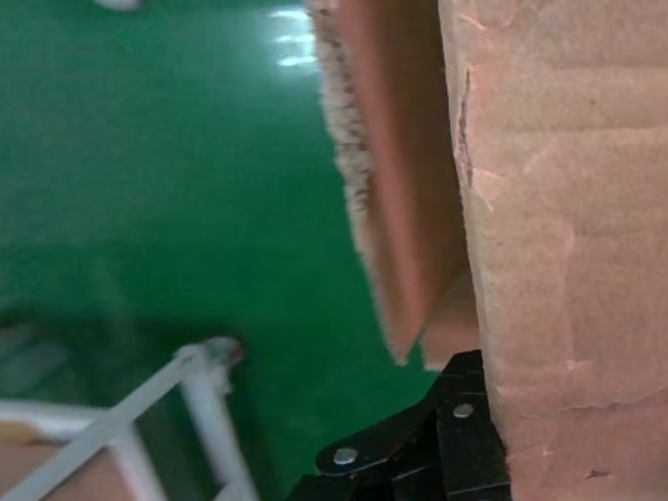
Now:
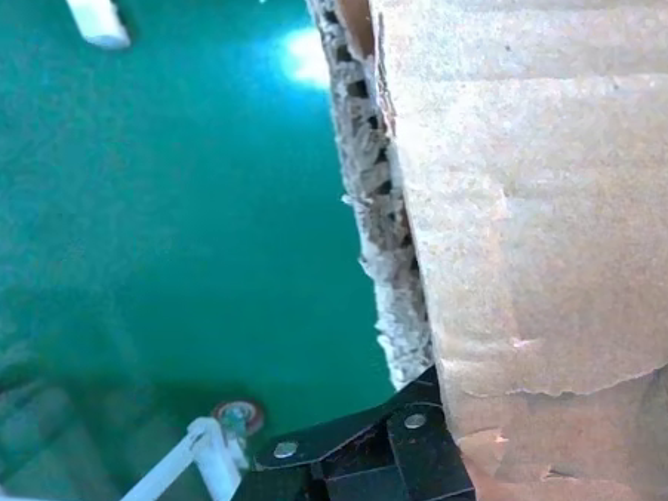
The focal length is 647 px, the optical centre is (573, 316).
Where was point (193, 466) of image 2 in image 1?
[179, 386]
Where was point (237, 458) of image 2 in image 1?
[219, 385]
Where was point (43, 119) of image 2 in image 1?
[56, 73]
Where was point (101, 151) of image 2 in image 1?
[106, 104]
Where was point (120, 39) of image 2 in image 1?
[130, 1]
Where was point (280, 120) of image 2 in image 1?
[267, 80]
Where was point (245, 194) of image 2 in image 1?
[233, 146]
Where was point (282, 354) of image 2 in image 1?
[261, 295]
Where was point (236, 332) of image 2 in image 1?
[220, 273]
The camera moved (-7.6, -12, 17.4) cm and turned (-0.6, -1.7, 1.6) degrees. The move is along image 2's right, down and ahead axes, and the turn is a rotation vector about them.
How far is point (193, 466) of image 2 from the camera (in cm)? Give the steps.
Same point in image 1: (179, 386)
Lens distortion: small
With the camera's turn undone = (179, 386) rotated by (0.6, 1.7, -1.6) degrees = (207, 389)
Disparity in y = 389 − 466 = -77 px
Pixels from centre = 389 − 316 = 73 px
Depth = (focal length × move down − pixels from centre × move ahead) / disparity = (647 × (-12) − 73 × 17.4) / (-77) = (-7764 − 1270.2) / (-77) = -9034.2 / (-77) = 117.3 cm
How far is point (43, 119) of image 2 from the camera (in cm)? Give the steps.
Same point in image 1: (56, 73)
Lens distortion: too large to triangulate
Estimated depth ≈ 109.1 cm
